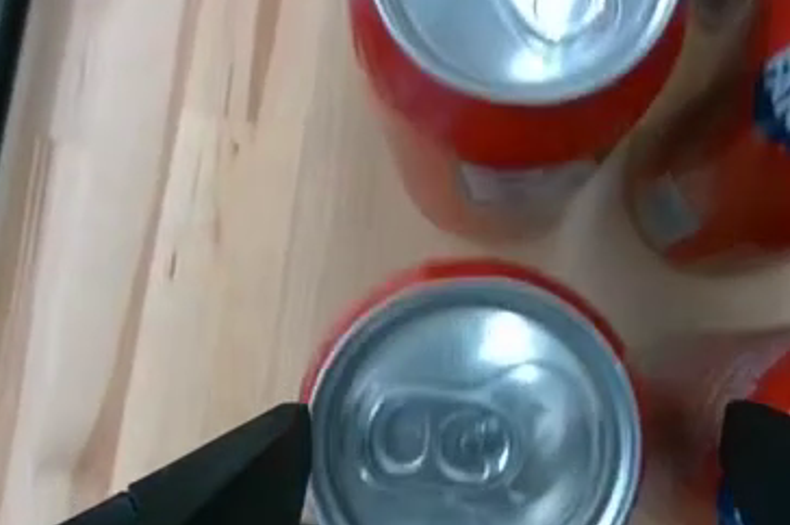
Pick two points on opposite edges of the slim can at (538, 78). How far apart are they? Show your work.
Physical size ~ 5.3 cm
Opposite edges: (370, 78), (665, 78)
Size in the image = 665 - 370 = 295 px
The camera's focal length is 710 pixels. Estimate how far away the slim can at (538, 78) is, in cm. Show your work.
Distance from the camera = focal length * physical size / size in the image = 710 * 5.3 / 295 = 12.8 cm
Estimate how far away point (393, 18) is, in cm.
11.8
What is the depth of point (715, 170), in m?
0.17
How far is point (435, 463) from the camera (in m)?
0.11
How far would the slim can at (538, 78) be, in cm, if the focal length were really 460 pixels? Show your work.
Distance from the camera = focal length * physical size / size in the image = 460 * 5.3 / 295 = 8.3 cm
